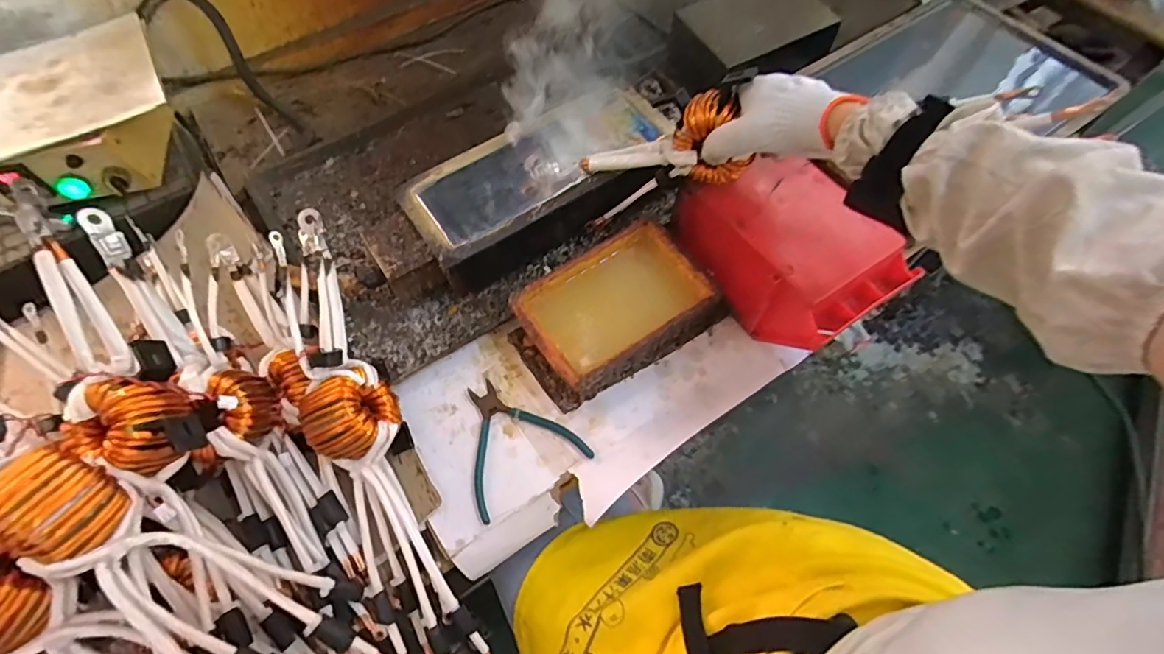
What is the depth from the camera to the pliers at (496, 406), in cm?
55.3
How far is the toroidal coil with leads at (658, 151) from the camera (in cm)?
57.1
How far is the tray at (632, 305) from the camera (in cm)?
59.3
